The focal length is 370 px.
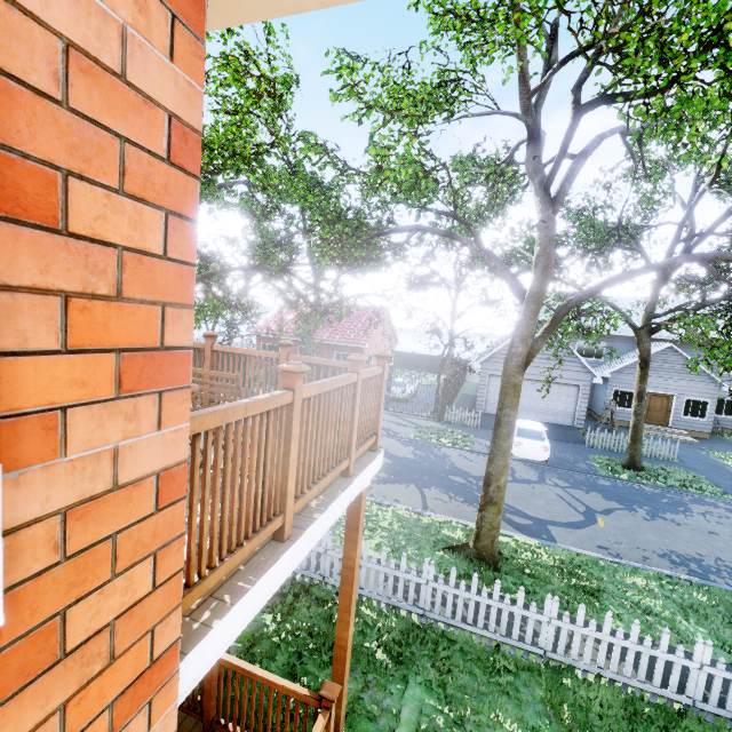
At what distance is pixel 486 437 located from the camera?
19.4 meters

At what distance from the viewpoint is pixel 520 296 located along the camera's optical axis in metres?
8.16

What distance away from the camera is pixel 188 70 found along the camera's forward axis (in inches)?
40.0

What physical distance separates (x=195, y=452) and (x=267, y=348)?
31.3 metres

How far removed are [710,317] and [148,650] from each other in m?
17.3

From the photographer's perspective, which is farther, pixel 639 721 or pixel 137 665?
pixel 639 721

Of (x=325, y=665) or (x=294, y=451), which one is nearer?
(x=294, y=451)

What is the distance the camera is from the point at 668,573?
9031 millimetres

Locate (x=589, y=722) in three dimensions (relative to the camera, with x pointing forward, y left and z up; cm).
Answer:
(503, -307, -490)

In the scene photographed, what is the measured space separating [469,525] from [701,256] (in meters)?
8.27

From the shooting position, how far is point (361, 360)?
10.3 ft

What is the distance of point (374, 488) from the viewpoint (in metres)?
12.3

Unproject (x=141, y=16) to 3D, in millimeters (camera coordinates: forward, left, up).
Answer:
(876, 538, 836)

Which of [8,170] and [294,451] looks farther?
[294,451]

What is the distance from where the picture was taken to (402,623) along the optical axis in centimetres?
643

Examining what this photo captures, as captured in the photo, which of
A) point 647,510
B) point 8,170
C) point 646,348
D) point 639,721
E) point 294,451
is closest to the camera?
point 8,170

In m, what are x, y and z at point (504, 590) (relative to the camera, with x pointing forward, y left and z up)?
(7.67, -2.91, -4.71)

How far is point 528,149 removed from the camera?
8.41m

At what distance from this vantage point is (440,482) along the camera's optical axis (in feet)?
43.8

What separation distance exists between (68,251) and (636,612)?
10.5 meters

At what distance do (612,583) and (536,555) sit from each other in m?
1.59

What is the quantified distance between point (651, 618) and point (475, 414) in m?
15.7

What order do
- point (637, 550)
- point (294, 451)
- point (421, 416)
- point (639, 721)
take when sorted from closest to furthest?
point (294, 451), point (639, 721), point (637, 550), point (421, 416)
